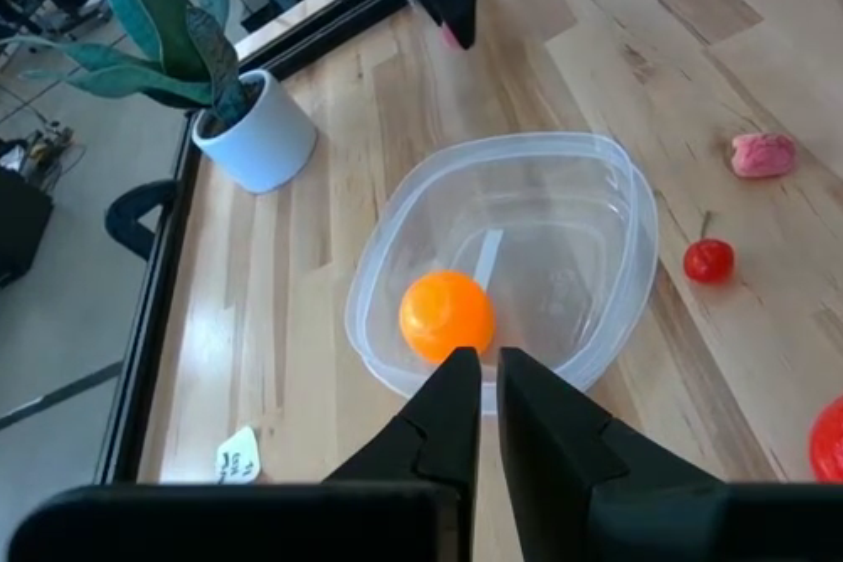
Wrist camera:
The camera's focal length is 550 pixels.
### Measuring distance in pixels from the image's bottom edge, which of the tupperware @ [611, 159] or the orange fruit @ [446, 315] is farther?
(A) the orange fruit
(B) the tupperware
B

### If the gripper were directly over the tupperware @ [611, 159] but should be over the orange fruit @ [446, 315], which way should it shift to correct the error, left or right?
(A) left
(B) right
A

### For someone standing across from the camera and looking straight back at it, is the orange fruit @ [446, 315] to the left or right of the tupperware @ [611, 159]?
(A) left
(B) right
B

